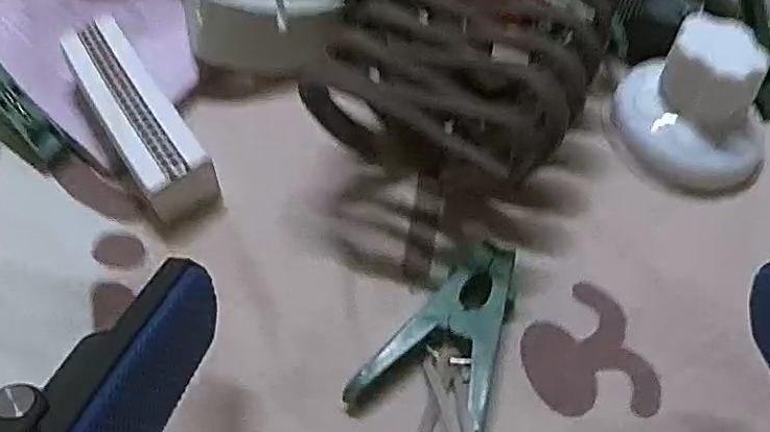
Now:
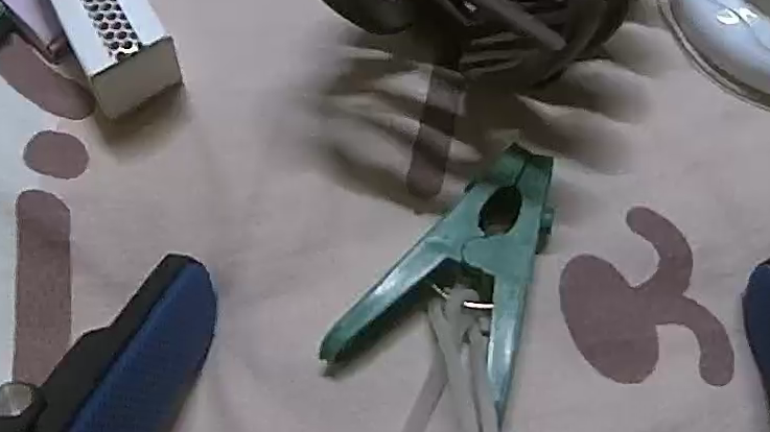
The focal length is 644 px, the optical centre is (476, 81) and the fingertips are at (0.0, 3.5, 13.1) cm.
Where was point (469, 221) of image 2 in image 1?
[453, 298]
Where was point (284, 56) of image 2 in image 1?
[301, 172]
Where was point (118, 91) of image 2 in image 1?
[171, 202]
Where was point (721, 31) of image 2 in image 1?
[650, 138]
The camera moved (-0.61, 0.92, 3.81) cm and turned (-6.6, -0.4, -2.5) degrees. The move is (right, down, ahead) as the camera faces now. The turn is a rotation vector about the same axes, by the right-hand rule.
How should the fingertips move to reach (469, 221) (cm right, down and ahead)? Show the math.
Same point in image 1: (453, 298)
Lens distortion: too large to triangulate
Depth: about 10.6 cm
Right of the camera = (x - centre x) * depth / focal length = (469 - 476) * 10.6 / 644 = -0.1 cm
Down from the camera = (y - centre y) * depth / focal length = (221 - 81) * 10.6 / 644 = 2.3 cm
Offset = (right, down, depth) - fingertips = (-0.1, 2.3, 10.6) - (0.0, 3.5, 13.1) = (-0.1, -1.2, -2.5) cm
Would closing now pinch that exact spot? maybe
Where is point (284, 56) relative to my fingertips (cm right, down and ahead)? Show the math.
Same point in image 1: (301, 172)
Lens distortion: too large to triangulate
Depth: about 13.4 cm
Right of the camera = (x - centre x) * depth / focal length = (284 - 476) * 13.4 / 644 = -4.0 cm
Down from the camera = (y - centre y) * depth / focal length = (56 - 81) * 13.4 / 644 = -0.5 cm
Offset = (right, down, depth) - fingertips = (-4.0, -0.5, 13.4) - (0.0, 3.5, 13.1) = (-4.0, -4.0, 0.3) cm
Would closing now pinch that exact spot? no
